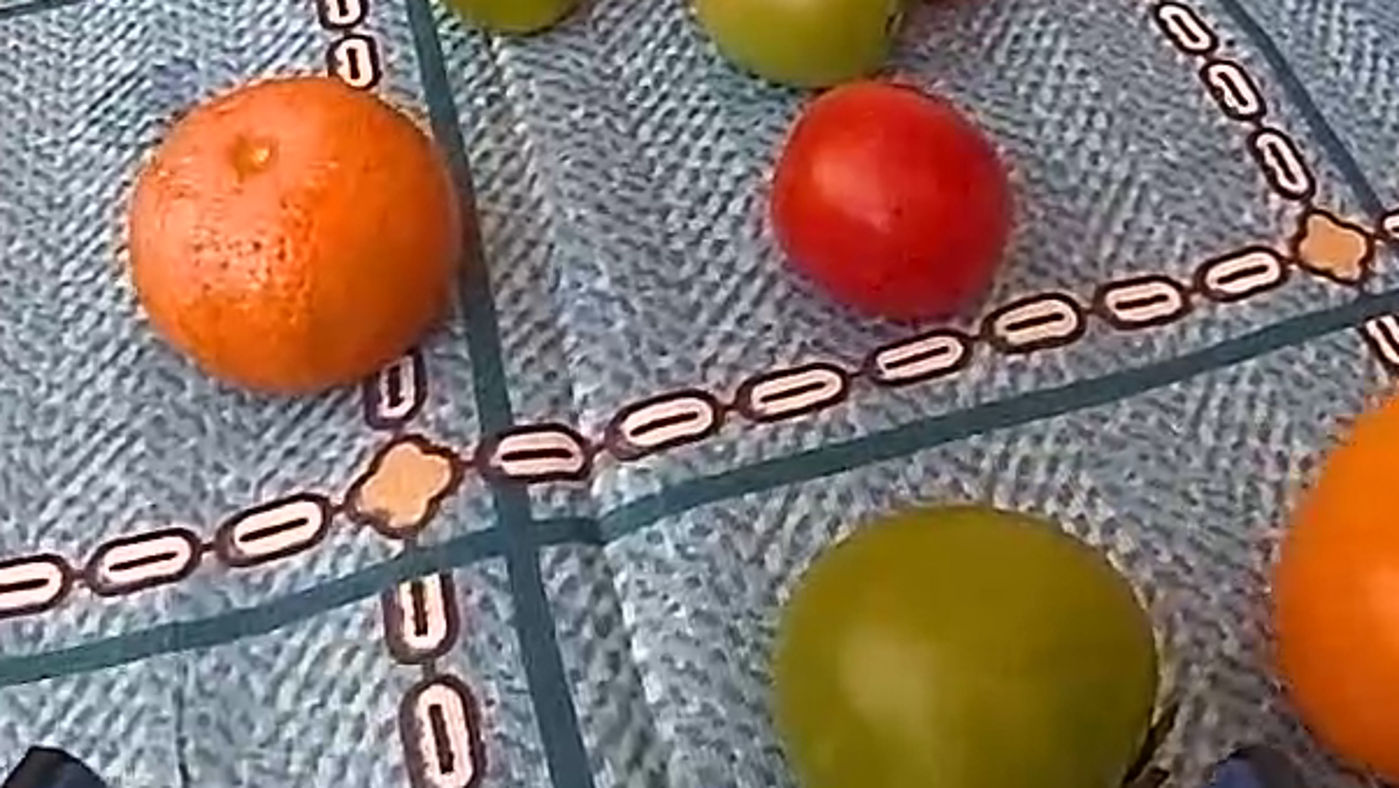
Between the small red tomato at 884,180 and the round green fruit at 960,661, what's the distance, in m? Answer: 0.066
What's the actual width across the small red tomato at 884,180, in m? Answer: 0.029
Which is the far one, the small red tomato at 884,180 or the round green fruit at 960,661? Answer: small red tomato
